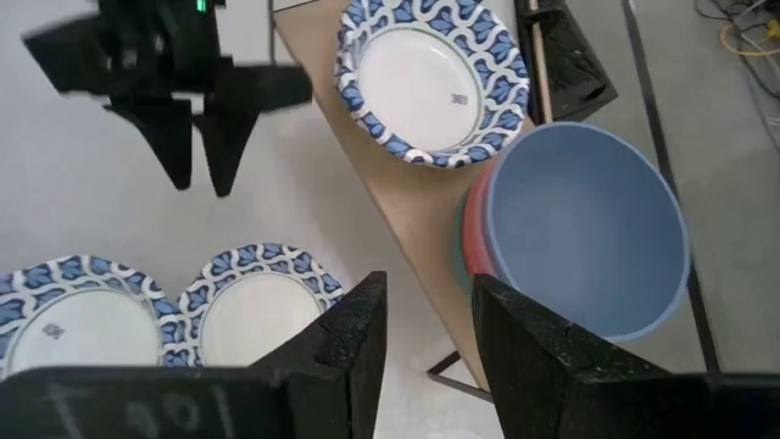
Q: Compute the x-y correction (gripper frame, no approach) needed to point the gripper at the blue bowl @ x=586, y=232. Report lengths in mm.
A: The gripper should go 138 mm right and 60 mm down.
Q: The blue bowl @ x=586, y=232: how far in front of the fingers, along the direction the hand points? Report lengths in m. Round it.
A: 0.19 m.
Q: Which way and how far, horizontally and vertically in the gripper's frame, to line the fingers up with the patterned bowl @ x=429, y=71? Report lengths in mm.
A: Shift 21 mm right and 59 mm up.
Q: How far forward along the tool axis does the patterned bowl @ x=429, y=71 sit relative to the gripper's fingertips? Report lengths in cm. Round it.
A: 32 cm ahead.
